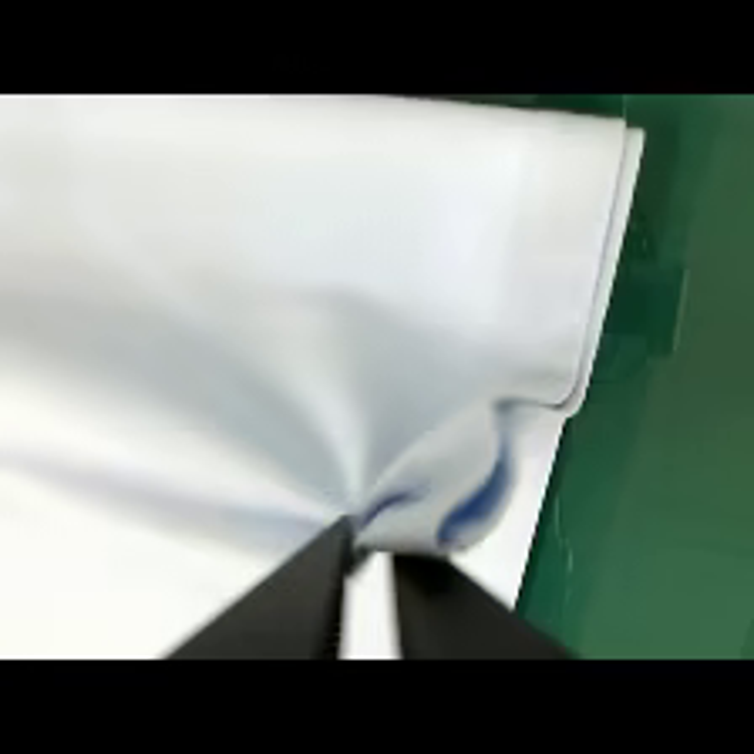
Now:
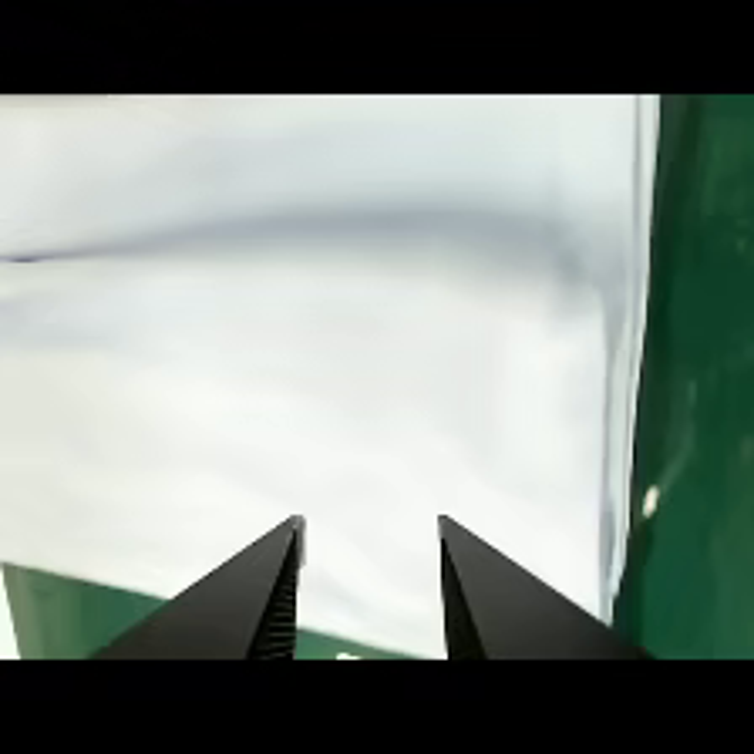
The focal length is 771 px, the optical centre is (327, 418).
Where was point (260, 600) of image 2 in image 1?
on the gripper
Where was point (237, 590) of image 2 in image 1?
on the gripper
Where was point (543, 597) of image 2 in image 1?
on the gripper
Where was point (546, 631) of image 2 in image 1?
on the gripper
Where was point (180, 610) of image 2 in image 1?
on the gripper
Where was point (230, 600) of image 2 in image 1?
on the gripper
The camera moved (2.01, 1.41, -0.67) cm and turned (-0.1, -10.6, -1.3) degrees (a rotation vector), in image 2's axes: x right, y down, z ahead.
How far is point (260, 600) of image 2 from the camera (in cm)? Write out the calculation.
Match in image 1: it moves with the camera, so can't triangulate
Estimated depth ≈ 15.3 cm
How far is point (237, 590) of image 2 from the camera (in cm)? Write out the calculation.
Match in image 1: it moves with the camera, so can't triangulate
Estimated depth ≈ 15.2 cm
